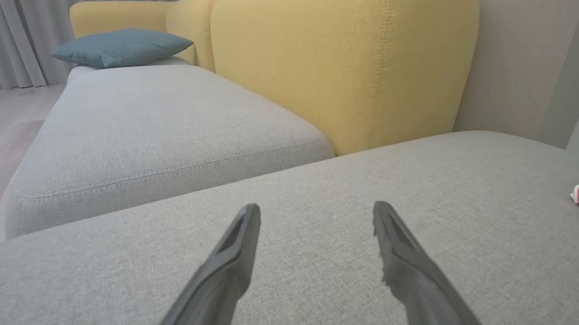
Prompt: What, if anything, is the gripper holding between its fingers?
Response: Nothing.

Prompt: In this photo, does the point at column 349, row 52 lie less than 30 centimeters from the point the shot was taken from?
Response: nope

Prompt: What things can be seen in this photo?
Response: A grey and yellow sofa, a blue pillow, a curtain, the floor, a wall, gripper fingers and a small partly visible object.

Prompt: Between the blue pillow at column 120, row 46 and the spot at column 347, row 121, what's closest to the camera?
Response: the spot at column 347, row 121

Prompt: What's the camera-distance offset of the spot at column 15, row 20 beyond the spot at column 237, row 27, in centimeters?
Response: 156.6 centimeters

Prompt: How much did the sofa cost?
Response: The photo can't tell us what the sofa cost.

